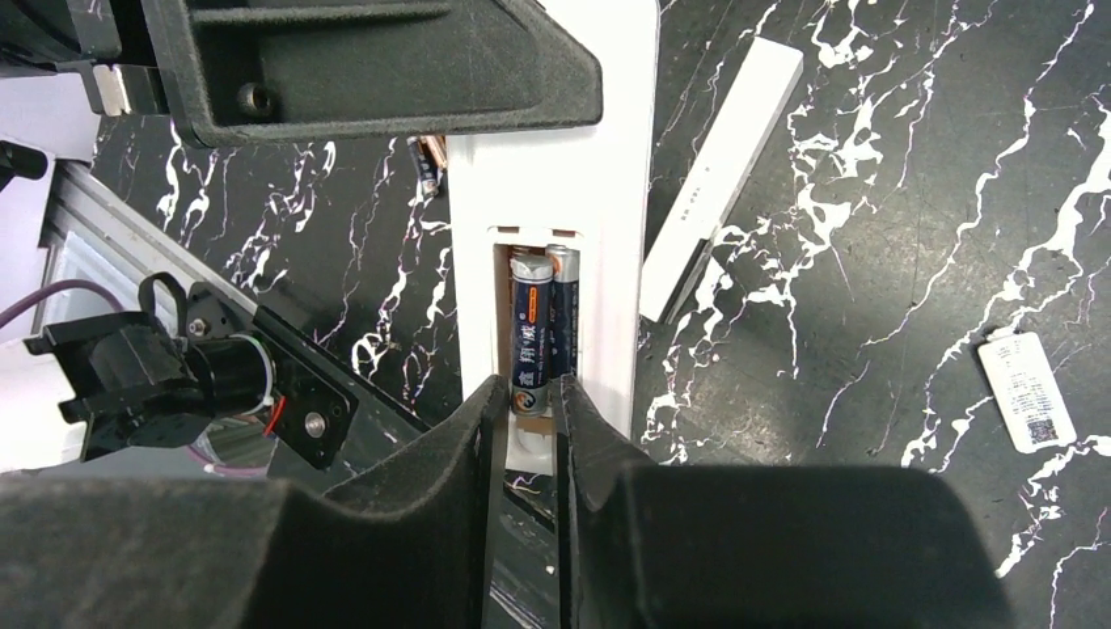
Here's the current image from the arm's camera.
Q1. Does the width of the long narrow white bar exceed 5 cm? (yes/no)
A1. No.

Q2. Please report the distance between the lens and the long narrow white bar. Use a full sentence.
A2. The camera is separated from the long narrow white bar by 29.0 cm.

Q3. How long is the long narrow white bar from one end to the other? Use a full sentence.
A3. The longest visible dimension of the long narrow white bar is 15.0 cm.

Q4. Next, the distance between the white remote control at pixel (550, 197) and the long narrow white bar at pixel (721, 171). Use a full sentence.
A4. The real-world distance between the white remote control and the long narrow white bar is approximately 18.8 cm.

